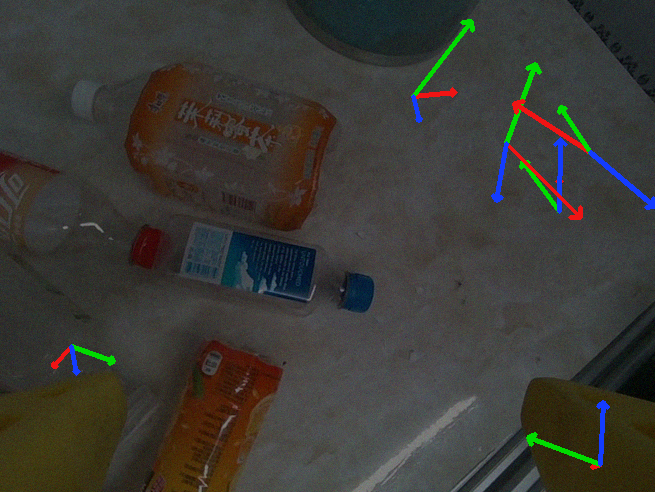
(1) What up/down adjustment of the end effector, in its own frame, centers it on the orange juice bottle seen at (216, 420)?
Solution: Move 13.1 centimetres down.
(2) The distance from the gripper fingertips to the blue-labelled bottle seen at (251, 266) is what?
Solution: 19.6 centimetres from the fingertips.
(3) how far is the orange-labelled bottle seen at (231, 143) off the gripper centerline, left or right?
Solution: About 6.6 centimetres to the left, I think.
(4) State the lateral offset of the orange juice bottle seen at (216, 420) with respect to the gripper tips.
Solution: My estimate is 6.6 centimetres to the left.
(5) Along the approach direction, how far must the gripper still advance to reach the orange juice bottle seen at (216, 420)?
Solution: Something like 10.6 centimetres.
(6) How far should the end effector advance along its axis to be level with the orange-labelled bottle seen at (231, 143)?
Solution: Approx. 21.9 centimetres.
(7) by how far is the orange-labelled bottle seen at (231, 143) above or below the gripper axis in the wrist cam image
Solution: 1.4 centimetres up in the wrist view.
